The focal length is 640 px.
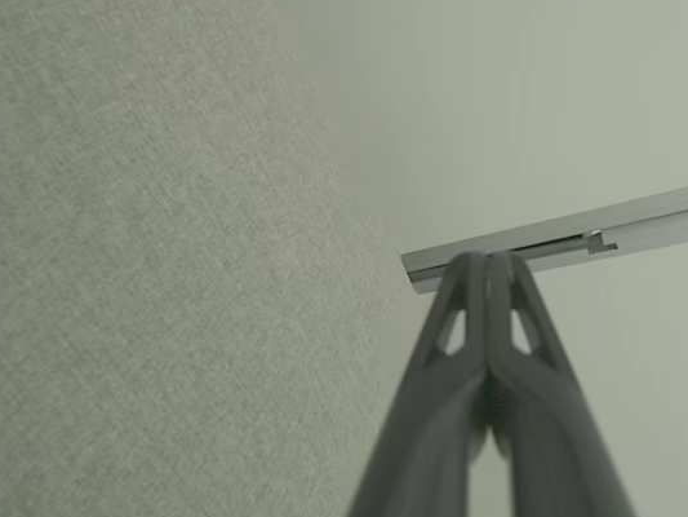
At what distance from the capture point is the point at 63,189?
21.1 cm

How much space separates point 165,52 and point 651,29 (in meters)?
0.503

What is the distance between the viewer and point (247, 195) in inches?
11.32

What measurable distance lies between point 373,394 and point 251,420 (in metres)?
0.097

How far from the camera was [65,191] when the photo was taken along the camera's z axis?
211mm

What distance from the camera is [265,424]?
0.261 meters

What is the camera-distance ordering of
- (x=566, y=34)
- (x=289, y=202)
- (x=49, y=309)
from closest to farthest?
(x=49, y=309) < (x=289, y=202) < (x=566, y=34)

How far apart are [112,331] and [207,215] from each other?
0.064 meters

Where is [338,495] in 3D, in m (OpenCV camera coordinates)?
(-0.001, 0.103, 0.290)

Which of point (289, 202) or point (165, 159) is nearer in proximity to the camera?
point (165, 159)

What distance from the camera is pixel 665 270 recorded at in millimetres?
689

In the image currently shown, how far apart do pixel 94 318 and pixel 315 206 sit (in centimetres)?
14.6

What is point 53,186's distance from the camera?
0.209m

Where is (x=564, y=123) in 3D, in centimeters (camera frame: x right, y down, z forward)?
(23.4, -14.6, 64.7)

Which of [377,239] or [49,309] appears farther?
[377,239]

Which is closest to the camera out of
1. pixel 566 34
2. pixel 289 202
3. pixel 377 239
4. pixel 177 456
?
pixel 177 456

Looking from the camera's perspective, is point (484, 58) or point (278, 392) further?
point (484, 58)

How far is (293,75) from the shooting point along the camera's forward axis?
357 mm

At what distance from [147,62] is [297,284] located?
0.110 m

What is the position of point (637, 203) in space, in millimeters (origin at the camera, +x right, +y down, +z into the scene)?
(328, -61, 667)

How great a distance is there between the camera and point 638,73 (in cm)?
59.6

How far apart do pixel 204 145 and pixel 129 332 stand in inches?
3.42

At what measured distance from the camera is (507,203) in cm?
71.3
